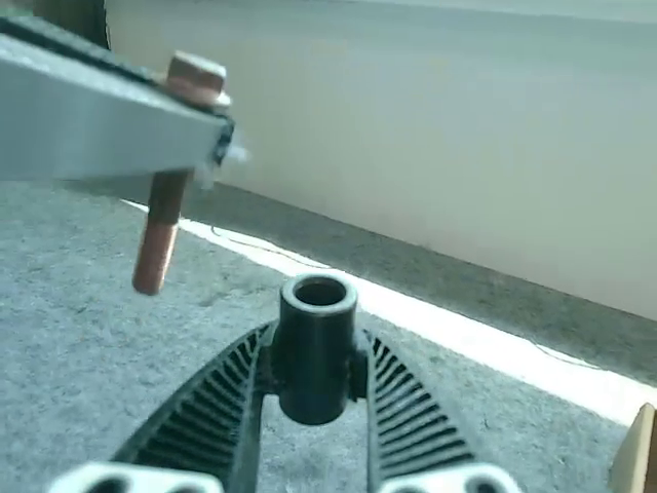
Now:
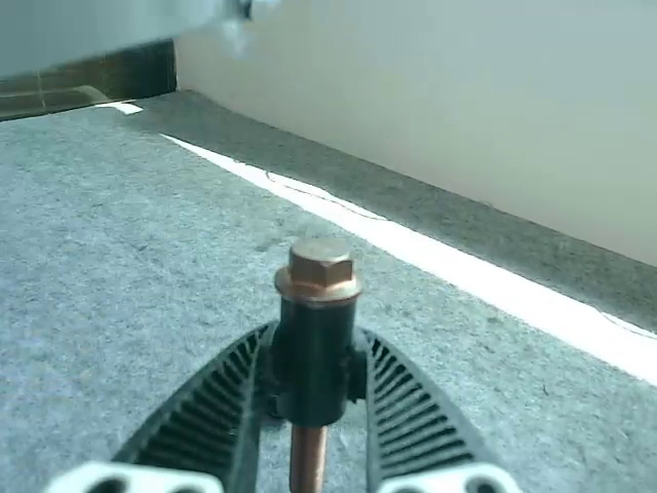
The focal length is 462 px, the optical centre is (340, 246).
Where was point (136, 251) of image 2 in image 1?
[74, 313]
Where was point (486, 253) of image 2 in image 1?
[426, 294]
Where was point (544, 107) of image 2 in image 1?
[469, 156]
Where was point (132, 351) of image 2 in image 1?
[69, 419]
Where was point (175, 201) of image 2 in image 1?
[117, 261]
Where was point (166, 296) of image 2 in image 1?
[106, 358]
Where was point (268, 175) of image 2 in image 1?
[213, 229]
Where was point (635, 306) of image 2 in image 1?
[566, 336]
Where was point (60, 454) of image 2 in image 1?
out of view
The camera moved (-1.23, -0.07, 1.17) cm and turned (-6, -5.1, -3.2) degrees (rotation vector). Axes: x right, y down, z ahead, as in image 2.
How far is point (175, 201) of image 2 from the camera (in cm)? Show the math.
In image 1: (117, 261)
Lens distortion: small
Without the rotation = (117, 261) rotated by (6, 5.1, 3.2) degrees = (166, 202)
Parallax in x = 166 - 175 = -9 px, too small to triangulate
Estimated depth ≈ 44.0 cm
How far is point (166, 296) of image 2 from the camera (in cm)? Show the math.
In image 1: (106, 358)
Lens distortion: small
Without the rotation = (106, 358) rotated by (6, 5.1, 3.2) degrees = (155, 293)
Parallax in x = 155 - 166 = -11 px
Pixels from centre = 155 - 340 = -185 px
Depth = (focal length * move right - pixels from centre * move ahead) / parallax = (462 * (-1.23) - (-185) * 1.17) / (-11) = (-568.26 - (-216.45)) / (-11) = -351.81 / (-11) = 32.0 cm
